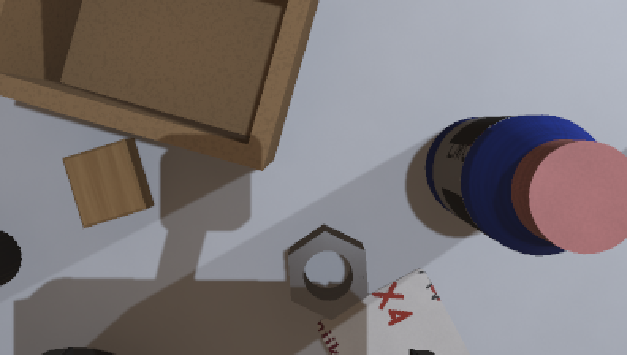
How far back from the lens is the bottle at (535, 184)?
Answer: 5.8in
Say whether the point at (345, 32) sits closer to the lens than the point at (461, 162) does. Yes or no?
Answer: no
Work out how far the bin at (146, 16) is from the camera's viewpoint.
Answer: 9.1in
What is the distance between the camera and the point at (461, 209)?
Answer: 7.7in
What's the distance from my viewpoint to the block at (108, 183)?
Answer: 9.0in
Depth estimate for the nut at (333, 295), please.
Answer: 9.3in
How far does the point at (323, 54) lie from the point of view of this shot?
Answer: 9.4in
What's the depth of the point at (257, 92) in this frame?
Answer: 9.3in
